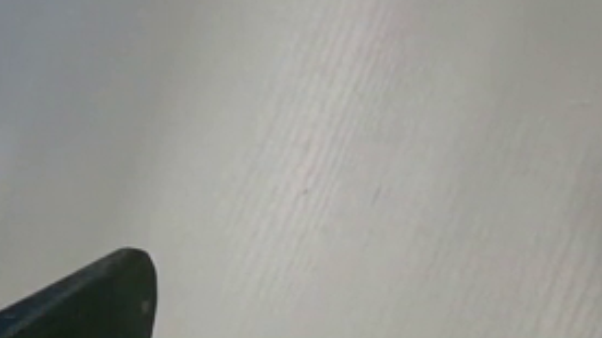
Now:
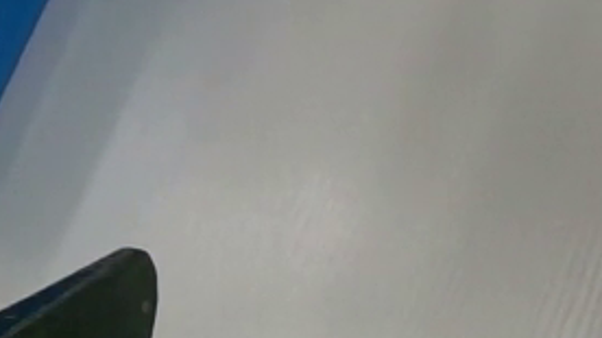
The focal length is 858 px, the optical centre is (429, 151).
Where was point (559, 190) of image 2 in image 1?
[574, 64]
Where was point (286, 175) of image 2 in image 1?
[254, 46]
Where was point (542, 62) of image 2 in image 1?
out of view
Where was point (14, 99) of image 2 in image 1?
out of view
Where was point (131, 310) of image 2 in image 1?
on the gripper
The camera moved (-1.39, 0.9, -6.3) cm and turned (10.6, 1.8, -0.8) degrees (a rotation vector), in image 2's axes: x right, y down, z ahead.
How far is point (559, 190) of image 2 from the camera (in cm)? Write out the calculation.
Match in image 1: (574, 64)
Lens distortion: small
With the camera's turn undone = (574, 64) rotated by (-10.6, -1.8, 0.8) degrees = (546, 225)
Disparity in y = 225 − 190 = 35 px
Pixels from centre = 225 − 151 = 74 px
Depth = (focal length × move down − pixels from centre × move ahead) / disparity = (858 × 0.9 − 74 × (-6.3)) / 35 = (772.2 − (-466.2)) / 35 = 1238.4 / 35 = 35.4 cm
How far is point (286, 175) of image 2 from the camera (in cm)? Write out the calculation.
Match in image 1: (254, 46)
Lens distortion: small
With the camera's turn undone = (254, 46) rotated by (-10.6, -1.8, 0.8) degrees = (227, 203)
Disparity in x = 227 − 286 = -59 px
Pixels from centre = 227 − 429 = -202 px
Depth = (focal length × move right − pixels from centre × move ahead) / disparity = (858 × (-1.39) − (-202) × (-6.3)) / (-59) = (-1192.62 − 1272.6) / (-59) = -2465.22 / (-59) = 41.8 cm
